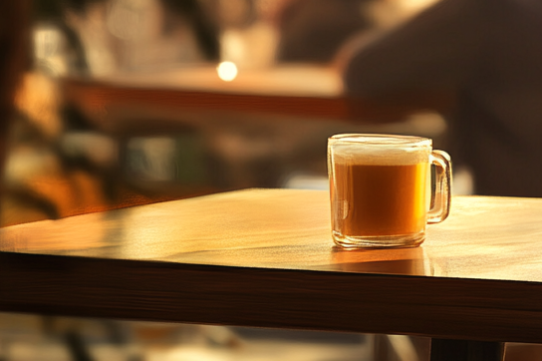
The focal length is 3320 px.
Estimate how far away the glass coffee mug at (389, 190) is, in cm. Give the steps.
Opposite edges: (329, 190), (450, 190)
True size ~ 9.8 cm
Apparent size = 450 - 329 = 121 px
Distance = focal length * true size / apparent size = 3320 * 9.8 / 121 = 268.9 cm
